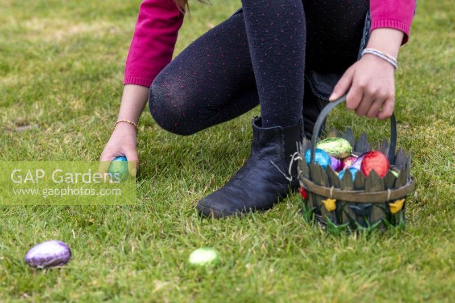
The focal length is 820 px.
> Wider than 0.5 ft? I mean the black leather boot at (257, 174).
no
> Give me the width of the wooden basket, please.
0.6 ft
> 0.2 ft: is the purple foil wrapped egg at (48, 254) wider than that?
no
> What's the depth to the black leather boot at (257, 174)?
4.9 ft
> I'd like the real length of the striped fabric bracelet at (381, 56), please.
0.2 ft
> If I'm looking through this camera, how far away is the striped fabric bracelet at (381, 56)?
4.2 ft
